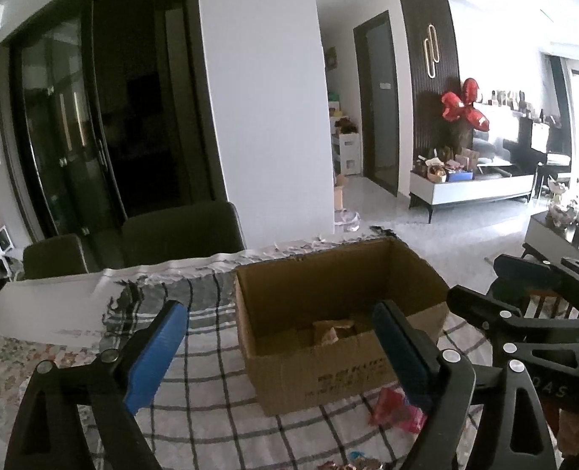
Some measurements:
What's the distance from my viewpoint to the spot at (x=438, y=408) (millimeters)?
52 mm
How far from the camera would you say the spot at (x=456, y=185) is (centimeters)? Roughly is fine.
199 cm
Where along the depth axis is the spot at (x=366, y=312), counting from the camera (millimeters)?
415 mm
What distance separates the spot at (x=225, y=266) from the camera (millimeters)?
603 mm
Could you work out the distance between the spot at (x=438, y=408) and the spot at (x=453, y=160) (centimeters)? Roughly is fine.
267 cm
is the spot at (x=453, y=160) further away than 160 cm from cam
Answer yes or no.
Yes
